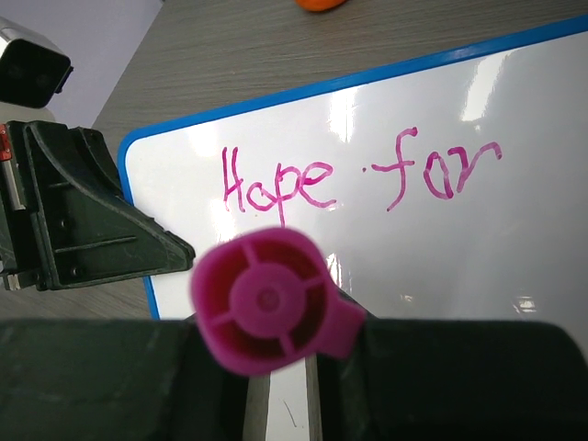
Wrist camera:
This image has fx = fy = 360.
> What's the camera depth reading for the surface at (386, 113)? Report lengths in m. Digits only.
0.164
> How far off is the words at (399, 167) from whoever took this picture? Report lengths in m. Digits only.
0.167
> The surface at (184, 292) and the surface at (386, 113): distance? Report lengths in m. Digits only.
0.157
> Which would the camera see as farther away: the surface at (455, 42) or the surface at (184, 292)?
surface at (455, 42)
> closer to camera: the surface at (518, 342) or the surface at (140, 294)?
surface at (518, 342)
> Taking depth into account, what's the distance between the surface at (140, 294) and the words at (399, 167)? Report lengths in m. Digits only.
0.319
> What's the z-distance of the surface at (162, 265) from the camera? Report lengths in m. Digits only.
0.216
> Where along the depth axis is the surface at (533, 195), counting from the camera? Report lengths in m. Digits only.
0.149
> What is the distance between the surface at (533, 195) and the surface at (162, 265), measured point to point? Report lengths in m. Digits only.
0.195
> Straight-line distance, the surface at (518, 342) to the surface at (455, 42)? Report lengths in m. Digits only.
0.360
